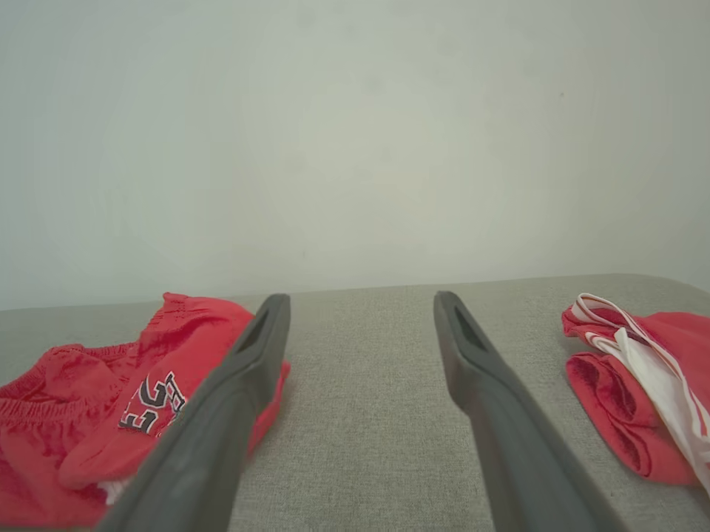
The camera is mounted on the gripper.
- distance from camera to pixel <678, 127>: 0.476 m
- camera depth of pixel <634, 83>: 0.465 m
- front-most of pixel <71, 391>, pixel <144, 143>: pixel <71, 391>
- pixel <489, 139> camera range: 0.507 m
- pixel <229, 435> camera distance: 0.070 m
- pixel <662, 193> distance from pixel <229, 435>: 0.661 m
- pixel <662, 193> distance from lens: 0.506 m
